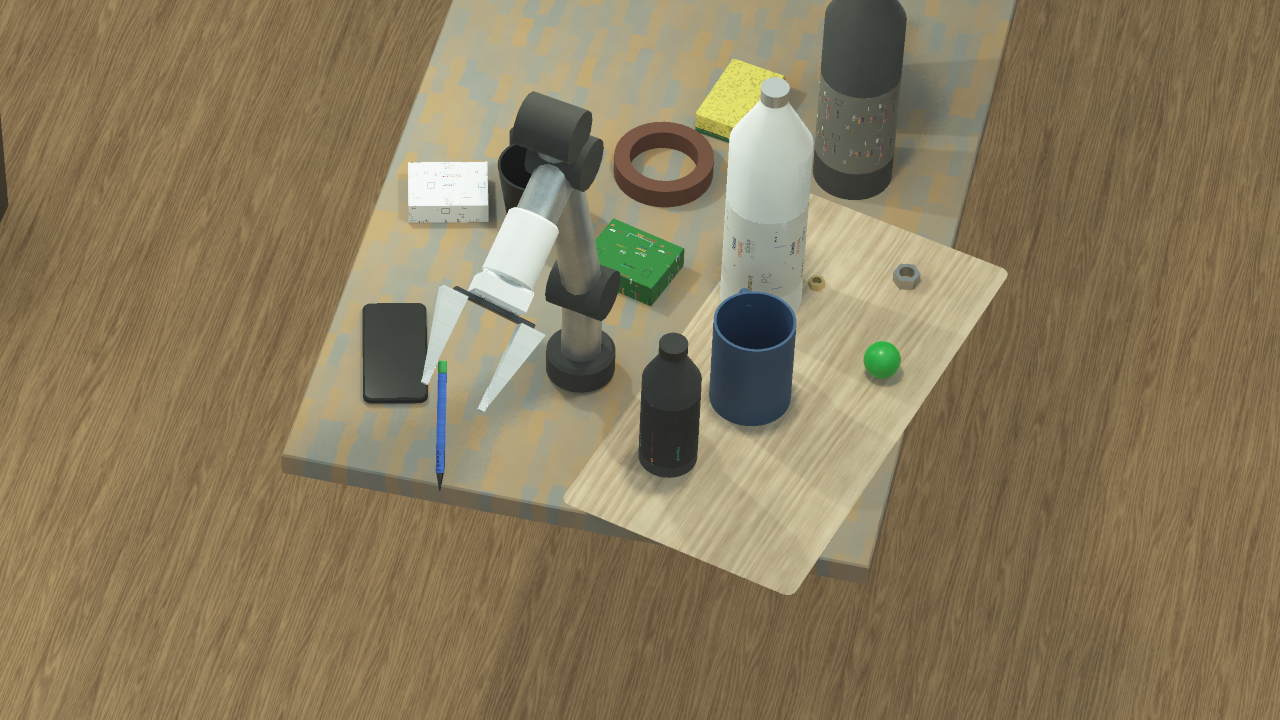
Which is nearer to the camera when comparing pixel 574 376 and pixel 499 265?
pixel 499 265

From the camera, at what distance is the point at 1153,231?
653.7 centimetres

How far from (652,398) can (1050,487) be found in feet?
4.15

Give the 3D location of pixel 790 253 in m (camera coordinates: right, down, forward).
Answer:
(0.159, -0.113, 5.228)

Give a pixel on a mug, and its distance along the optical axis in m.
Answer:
(752, 358), 5.121 m

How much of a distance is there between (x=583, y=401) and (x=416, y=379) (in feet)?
0.58

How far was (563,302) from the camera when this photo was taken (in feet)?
16.86

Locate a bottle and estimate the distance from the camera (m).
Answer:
(670, 410), 5.068 m

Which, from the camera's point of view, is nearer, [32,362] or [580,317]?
[580,317]

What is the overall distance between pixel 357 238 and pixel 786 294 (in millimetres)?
1323

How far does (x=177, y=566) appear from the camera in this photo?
6.09 m

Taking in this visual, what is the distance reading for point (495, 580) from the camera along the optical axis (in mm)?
6087

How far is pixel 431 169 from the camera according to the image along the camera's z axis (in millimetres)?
5406

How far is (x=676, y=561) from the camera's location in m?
6.12

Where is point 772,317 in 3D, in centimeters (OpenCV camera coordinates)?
(13.9, -4.5, 518.9)

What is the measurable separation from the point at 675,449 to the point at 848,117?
46.3cm

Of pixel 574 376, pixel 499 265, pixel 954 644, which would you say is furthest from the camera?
pixel 954 644

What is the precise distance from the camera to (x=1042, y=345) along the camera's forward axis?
6.39m

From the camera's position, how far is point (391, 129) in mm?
6625
